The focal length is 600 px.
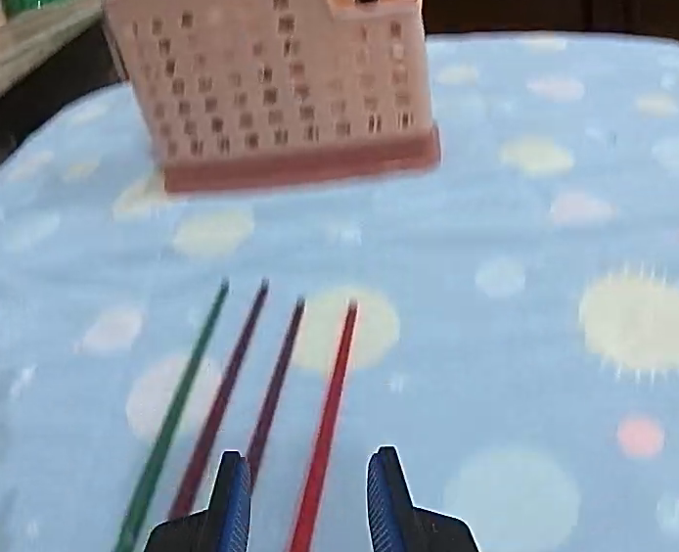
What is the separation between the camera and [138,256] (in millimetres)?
351

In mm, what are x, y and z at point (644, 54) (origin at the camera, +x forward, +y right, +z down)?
(478, 278, -205)

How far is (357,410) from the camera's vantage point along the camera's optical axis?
24.2 cm

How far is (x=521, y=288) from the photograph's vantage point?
27.8cm

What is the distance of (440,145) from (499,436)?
0.222 metres

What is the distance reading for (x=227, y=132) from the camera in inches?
14.35

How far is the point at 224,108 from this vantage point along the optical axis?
0.354 metres

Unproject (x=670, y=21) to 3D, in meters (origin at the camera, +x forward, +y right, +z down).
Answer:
(0.799, 0.526, -0.411)

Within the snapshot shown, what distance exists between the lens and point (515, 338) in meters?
0.256

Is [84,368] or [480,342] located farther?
[84,368]

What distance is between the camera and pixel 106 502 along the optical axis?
0.225 m

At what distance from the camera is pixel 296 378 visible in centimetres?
26.0

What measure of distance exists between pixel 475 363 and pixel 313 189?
0.166 m

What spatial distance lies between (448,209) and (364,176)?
0.208ft

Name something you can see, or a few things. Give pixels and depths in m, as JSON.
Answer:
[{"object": "red chopstick", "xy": [303, 545], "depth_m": 0.198}]

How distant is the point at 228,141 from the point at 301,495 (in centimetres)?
23.2

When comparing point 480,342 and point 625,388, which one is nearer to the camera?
point 625,388

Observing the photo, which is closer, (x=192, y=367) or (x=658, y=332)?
(x=658, y=332)
